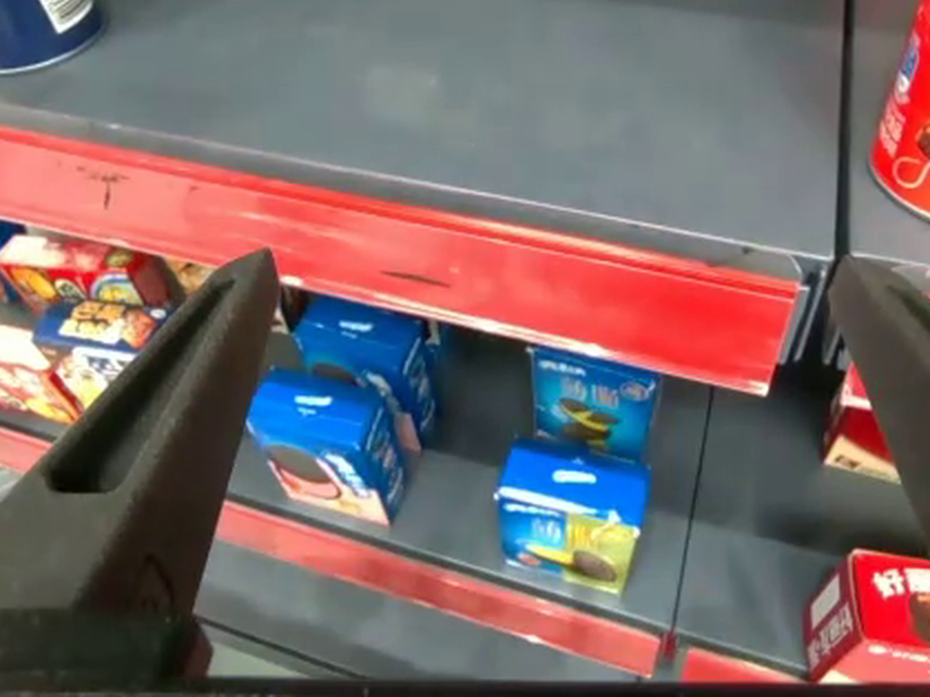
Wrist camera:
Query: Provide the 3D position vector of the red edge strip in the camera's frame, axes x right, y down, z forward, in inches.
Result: [1.3, 10.6, 23.6]
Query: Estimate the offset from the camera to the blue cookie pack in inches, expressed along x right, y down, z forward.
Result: [1.7, 5.4, 19.5]
